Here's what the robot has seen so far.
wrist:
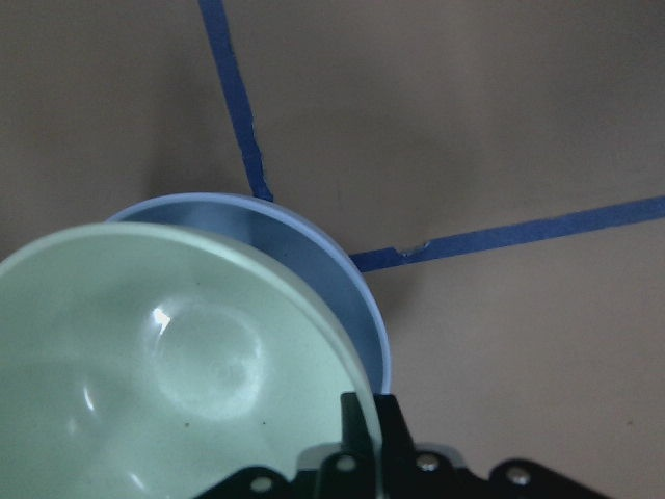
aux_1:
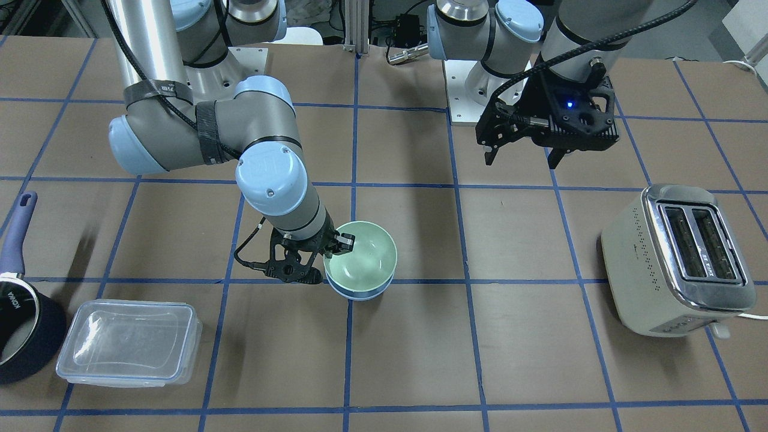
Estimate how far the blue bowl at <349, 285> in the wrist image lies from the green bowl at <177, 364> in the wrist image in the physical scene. 8.0cm
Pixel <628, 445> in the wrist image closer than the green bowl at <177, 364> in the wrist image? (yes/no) No
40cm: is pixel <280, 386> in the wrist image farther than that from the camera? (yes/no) No
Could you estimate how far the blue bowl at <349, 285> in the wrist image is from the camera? 21.5cm
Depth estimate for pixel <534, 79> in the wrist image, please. 20.1cm
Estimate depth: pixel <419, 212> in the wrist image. 22.3cm
